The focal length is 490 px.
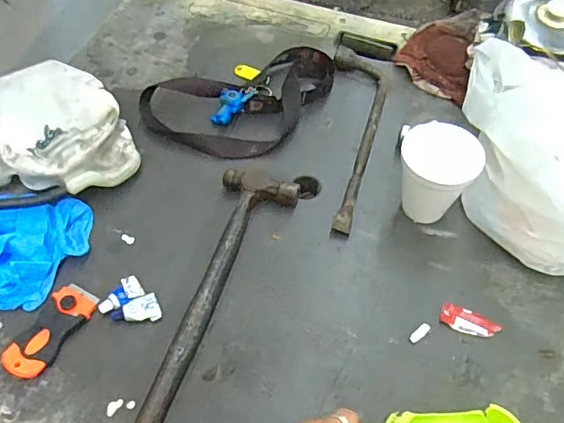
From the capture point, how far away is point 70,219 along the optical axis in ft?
1.79

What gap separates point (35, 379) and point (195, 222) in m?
0.22

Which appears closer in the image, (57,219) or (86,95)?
(57,219)

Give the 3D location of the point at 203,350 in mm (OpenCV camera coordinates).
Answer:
(-74, 132, 470)

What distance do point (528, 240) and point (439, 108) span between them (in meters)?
0.24

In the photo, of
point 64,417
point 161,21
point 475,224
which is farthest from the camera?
point 161,21

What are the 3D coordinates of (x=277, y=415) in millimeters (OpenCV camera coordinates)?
(-4, 181, 438)

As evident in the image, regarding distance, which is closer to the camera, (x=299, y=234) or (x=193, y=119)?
(x=299, y=234)

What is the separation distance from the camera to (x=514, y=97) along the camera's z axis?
1.527 ft

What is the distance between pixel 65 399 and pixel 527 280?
46.4cm

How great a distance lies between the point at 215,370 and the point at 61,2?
1.04 metres

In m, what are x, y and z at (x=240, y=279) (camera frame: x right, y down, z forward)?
(-0.043, 0.071, 0.516)

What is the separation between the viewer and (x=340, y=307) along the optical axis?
1.616 ft

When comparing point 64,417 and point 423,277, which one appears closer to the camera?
point 64,417

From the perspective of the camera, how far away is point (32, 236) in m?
0.51

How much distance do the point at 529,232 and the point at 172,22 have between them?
1.922 ft

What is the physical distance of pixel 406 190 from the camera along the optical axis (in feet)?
1.79

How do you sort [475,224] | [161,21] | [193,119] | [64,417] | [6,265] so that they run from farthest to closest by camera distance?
[161,21] → [193,119] → [475,224] → [6,265] → [64,417]

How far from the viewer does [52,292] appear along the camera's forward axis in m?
0.50

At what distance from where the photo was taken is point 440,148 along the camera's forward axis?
1.616ft

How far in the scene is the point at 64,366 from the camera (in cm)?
46.4

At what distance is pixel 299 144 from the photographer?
0.63 metres

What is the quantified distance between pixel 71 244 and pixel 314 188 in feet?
0.90
